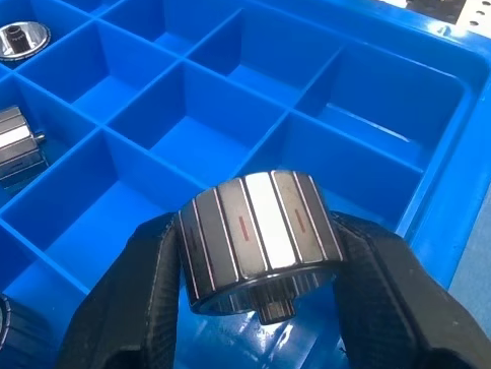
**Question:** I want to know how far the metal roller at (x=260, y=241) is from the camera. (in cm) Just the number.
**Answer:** 8.1

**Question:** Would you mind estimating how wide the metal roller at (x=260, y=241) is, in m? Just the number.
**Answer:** 0.034

